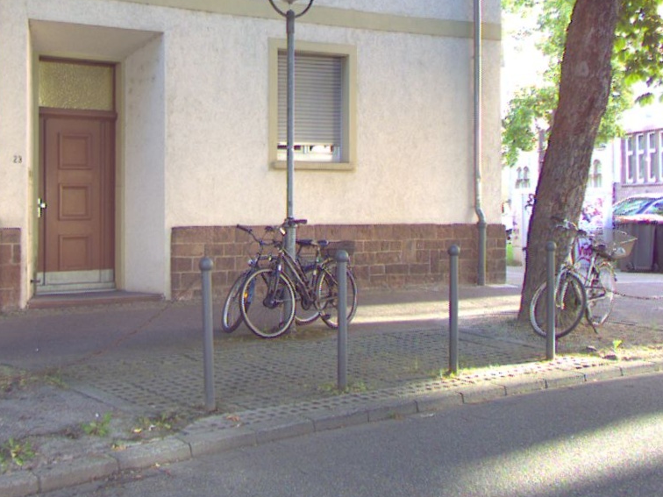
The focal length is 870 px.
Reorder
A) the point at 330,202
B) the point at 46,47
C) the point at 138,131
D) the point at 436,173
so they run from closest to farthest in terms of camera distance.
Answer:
the point at 46,47 < the point at 138,131 < the point at 330,202 < the point at 436,173

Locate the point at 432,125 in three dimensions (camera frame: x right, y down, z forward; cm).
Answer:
(149, -180, 1375)

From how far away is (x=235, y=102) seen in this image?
11.9 meters

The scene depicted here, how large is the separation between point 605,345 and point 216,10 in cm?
619

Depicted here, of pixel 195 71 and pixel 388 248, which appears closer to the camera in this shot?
pixel 195 71

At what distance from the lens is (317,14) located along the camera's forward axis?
12559 millimetres

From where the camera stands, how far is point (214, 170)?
11.7m

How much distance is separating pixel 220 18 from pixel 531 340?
565 centimetres

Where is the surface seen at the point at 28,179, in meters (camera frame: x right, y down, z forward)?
(-3.61, -0.78, 9.99)

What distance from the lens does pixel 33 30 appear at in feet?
33.4

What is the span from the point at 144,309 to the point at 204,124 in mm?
2752

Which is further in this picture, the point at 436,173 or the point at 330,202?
the point at 436,173

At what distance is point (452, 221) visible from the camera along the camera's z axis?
551 inches

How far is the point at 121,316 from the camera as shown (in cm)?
966

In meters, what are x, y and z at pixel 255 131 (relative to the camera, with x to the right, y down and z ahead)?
(-1.05, -1.55, 12.04)

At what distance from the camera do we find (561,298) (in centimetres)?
1020

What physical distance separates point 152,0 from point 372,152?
13.4ft

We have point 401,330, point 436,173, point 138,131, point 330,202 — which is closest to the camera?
point 401,330

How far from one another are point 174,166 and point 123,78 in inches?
54.0

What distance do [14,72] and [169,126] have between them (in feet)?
7.31

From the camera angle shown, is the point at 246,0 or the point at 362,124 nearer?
the point at 246,0

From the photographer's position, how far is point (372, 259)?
13.2m

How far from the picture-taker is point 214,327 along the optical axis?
9.21 meters
